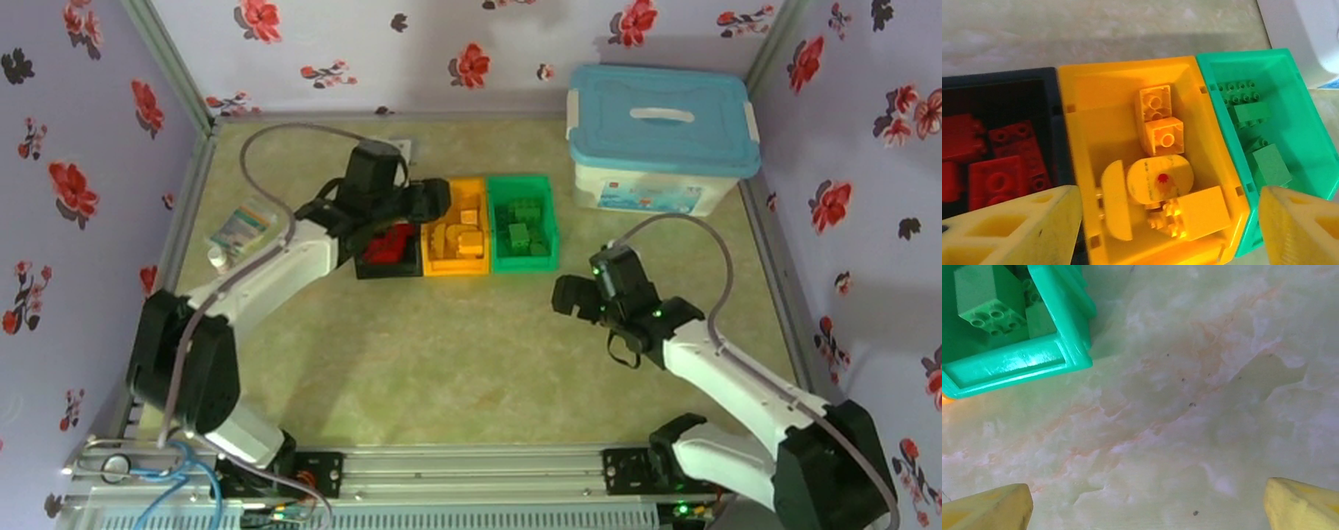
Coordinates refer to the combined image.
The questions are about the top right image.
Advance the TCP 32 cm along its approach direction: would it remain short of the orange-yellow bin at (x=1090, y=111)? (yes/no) no
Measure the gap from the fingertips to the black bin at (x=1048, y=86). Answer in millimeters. 139 mm
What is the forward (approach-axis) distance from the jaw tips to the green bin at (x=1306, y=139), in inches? 6.5 in
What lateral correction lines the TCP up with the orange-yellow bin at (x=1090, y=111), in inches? 3.1 in to the left
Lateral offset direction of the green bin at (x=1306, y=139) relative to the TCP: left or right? right
